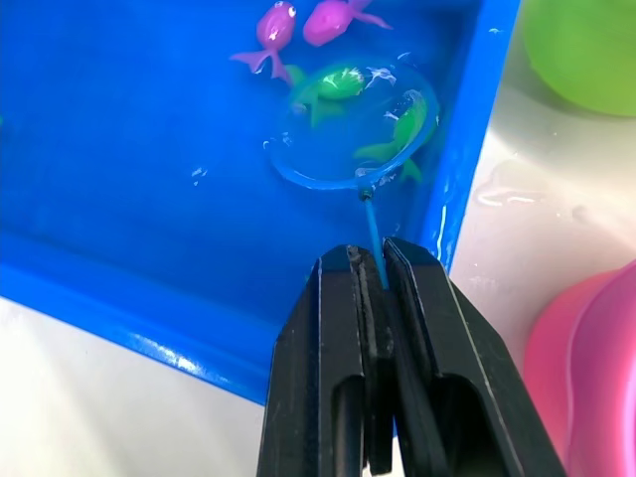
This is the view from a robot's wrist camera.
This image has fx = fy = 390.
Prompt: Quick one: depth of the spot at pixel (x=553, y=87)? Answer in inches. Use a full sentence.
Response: From where the picture was taken, the spot at pixel (x=553, y=87) is about 6.7 inches away.

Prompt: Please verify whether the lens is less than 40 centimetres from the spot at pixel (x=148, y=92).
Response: yes

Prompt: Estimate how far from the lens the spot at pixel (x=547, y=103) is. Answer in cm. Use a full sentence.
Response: The estimated depth of the spot at pixel (x=547, y=103) from the camera is 18.1 centimetres.

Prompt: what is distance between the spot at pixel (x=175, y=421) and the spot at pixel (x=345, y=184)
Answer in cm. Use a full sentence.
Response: The spot at pixel (x=175, y=421) and the spot at pixel (x=345, y=184) sit about 13.3 centimetres from each other.

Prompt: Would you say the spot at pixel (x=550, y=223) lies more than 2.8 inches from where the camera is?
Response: yes

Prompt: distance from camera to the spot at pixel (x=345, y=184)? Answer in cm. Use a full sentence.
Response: From the viewpoint of this photo, the spot at pixel (x=345, y=184) is 15.2 centimetres away.

